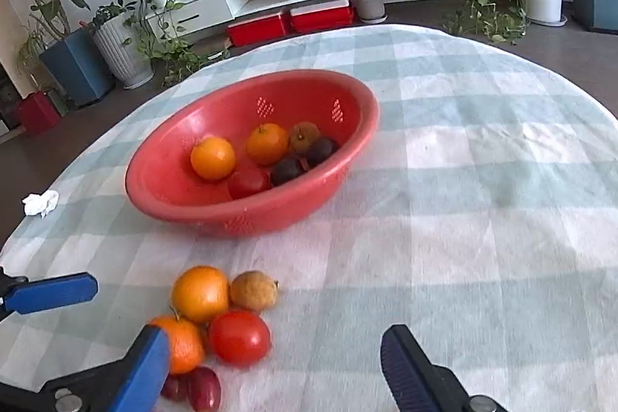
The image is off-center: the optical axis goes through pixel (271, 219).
Q: Please state where the white tissue is relative to the camera as three numbers (x, y, z) in millimetres, using axes x right, y up, z backward.
A: (-291, 35, -392)
